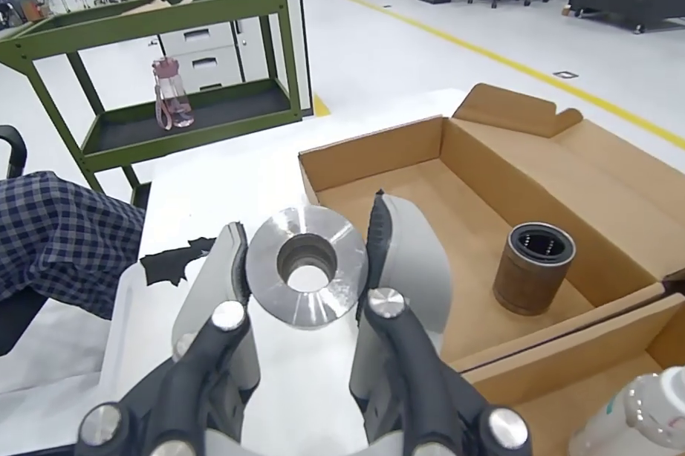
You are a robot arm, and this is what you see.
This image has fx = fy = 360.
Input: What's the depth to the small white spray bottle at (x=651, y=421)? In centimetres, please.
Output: approximately 16.3cm
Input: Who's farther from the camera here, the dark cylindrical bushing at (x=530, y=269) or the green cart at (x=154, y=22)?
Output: the green cart
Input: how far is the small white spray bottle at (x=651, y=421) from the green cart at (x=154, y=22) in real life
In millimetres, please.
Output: approximately 1009mm
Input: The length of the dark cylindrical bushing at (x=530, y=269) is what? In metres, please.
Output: approximately 0.085m
